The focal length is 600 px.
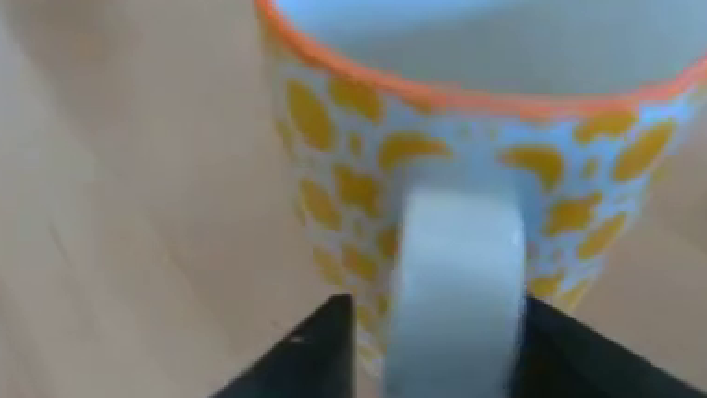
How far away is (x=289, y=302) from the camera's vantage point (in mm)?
187

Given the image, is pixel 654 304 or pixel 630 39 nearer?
pixel 630 39

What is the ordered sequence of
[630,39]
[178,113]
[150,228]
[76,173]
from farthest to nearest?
[178,113] > [76,173] > [150,228] > [630,39]

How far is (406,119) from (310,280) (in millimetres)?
122

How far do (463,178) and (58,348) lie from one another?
14.7 cm

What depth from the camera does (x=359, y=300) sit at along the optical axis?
4.30 inches

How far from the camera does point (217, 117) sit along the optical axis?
0.828 ft

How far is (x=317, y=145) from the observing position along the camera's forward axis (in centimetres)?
9.1

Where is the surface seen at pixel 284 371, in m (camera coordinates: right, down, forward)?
(-0.008, 0.021, 0.073)

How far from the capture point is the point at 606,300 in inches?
7.31

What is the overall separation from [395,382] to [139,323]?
0.408 ft

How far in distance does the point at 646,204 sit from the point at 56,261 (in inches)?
8.06

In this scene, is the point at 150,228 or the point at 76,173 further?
the point at 76,173

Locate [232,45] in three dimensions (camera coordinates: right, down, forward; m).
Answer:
(-0.057, -0.073, 0.291)

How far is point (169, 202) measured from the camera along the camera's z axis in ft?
0.72

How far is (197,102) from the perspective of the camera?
26.0cm

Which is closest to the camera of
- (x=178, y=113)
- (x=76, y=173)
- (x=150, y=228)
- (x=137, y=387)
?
(x=137, y=387)

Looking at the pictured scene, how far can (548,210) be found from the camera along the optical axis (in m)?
0.09

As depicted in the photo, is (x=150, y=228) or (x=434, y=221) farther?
(x=150, y=228)

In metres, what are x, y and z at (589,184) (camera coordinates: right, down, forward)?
(0.033, -0.002, 0.084)

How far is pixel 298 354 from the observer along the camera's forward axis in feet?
0.26

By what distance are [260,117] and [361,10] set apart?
137mm
